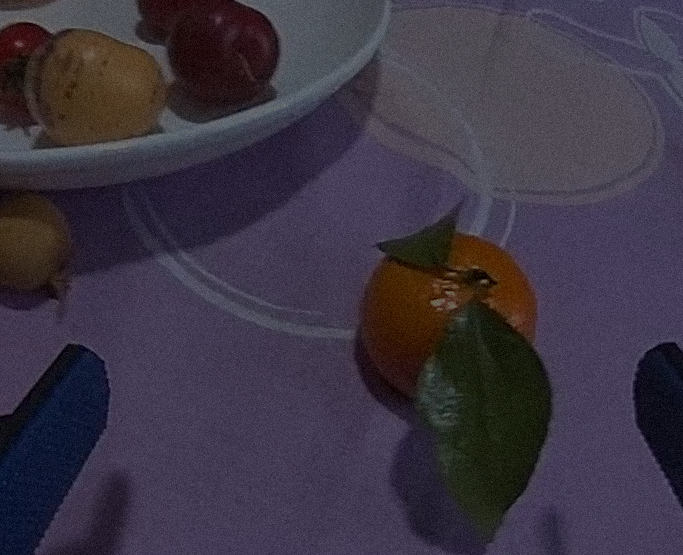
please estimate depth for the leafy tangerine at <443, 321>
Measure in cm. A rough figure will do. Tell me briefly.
About 15 centimeters from the camera.
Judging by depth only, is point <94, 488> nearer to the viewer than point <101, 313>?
yes
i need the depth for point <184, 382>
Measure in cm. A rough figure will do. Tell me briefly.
17 centimeters.
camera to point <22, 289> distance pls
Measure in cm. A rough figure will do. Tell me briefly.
The camera is 17 centimeters from point <22, 289>.
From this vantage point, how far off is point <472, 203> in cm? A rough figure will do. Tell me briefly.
23 centimeters, roughly.
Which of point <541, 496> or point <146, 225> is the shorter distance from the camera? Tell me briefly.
Point <541, 496>, it seems.
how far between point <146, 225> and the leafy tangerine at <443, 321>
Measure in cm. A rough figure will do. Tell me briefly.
About 11 centimeters apart.
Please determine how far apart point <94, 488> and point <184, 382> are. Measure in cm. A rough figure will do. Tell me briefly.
Best guess: 4 centimeters.
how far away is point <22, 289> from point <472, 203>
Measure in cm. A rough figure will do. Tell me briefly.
~16 centimeters
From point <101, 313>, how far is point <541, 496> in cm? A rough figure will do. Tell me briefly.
Somewhere around 13 centimeters.
